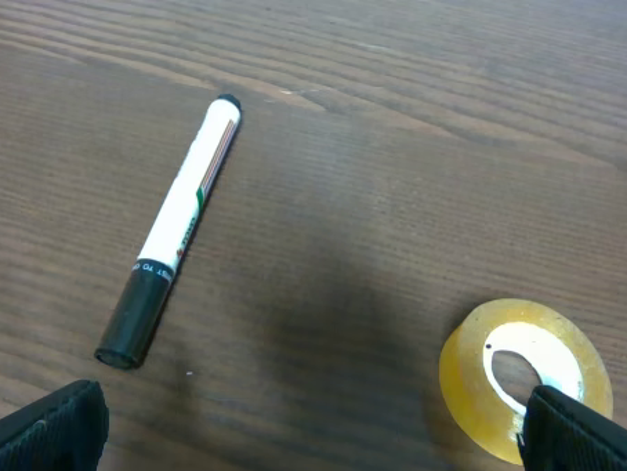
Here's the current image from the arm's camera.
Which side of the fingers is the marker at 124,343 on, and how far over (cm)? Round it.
left 6 cm
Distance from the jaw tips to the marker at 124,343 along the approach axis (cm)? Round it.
~5 cm
